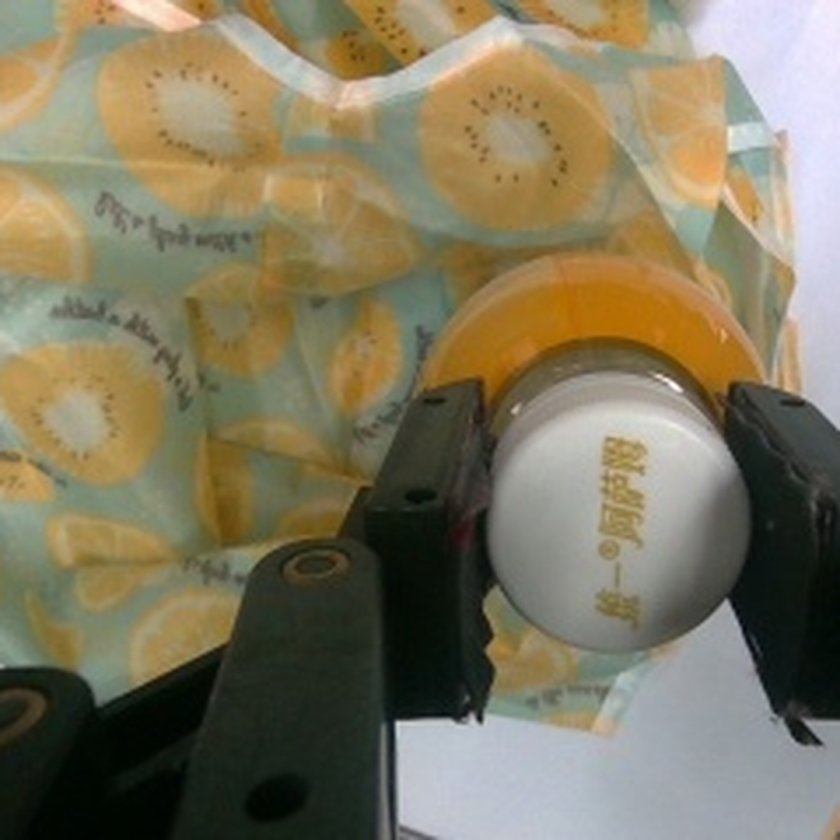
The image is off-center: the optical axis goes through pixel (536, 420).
**Question:** Give three numbers, x, y, z, in mm: the position of the bottle relative to the camera, with axes x right, y down, z forward.
**Answer:** (10, -10, 114)

